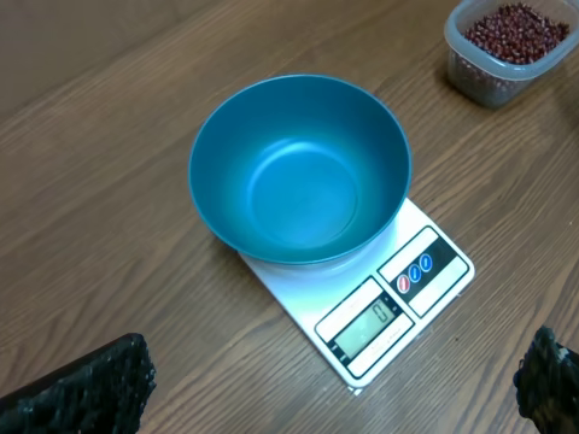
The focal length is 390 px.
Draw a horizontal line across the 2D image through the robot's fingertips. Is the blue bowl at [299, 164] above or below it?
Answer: The blue bowl at [299, 164] appears above the robot's fingertips in the 2D image.
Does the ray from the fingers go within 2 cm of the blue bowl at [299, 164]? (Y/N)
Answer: N
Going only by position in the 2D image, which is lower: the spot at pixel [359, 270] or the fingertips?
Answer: The fingertips are lower in the 2D image.
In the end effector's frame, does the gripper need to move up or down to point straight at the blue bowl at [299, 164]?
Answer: Go down.
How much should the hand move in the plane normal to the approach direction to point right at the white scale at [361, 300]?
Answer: It's 1.6 cm right and 13.7 cm down.
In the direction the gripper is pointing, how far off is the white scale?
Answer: About 19.6 cm along the axis.
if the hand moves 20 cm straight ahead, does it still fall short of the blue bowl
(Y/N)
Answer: Y
